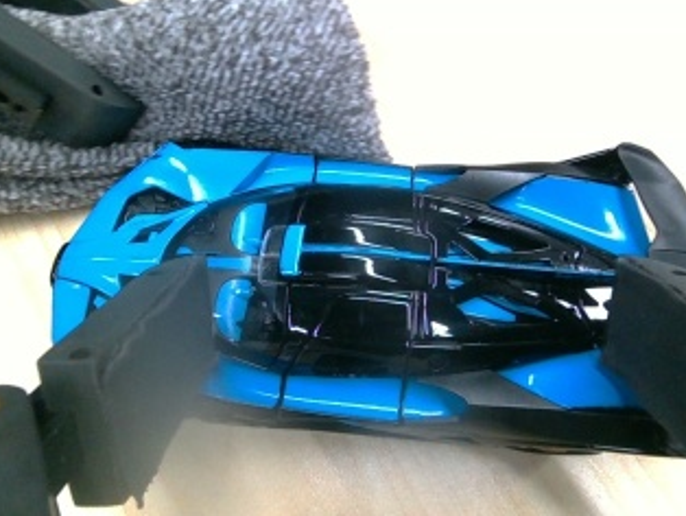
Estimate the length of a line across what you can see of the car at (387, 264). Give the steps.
Physical size ≈ 6.1 cm
Endpoints: (384, 432), (390, 165)
Size in pixels = sqrt((390 - 384)^2 + (432 - 165)^2) = 267 px
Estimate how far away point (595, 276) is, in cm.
9.8
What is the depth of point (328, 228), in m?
0.102
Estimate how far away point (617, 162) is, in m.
0.109
